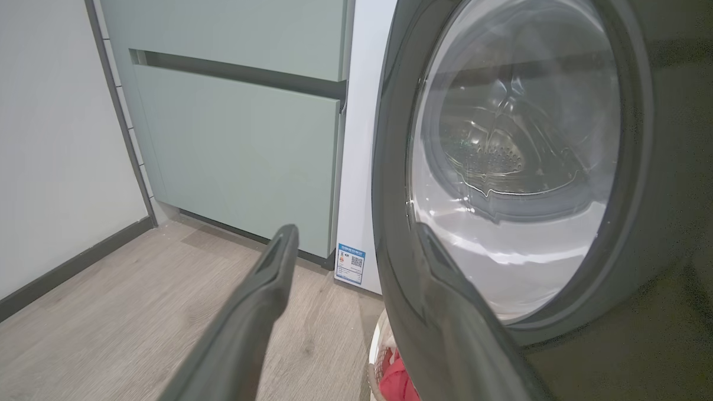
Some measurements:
Query: I'd like the distance from the camera to the point at column 248, row 236. Tell me briefly.
Result: Approximately 88.7 centimetres.
Query: The point at column 246, row 120 nearer to the lens than the point at column 186, row 147?
Result: Yes
Query: Which would the camera see as farther away: the point at column 307, row 139 or the point at column 68, row 286? Answer in a sentence.
Result: The point at column 68, row 286 is the more distant one.
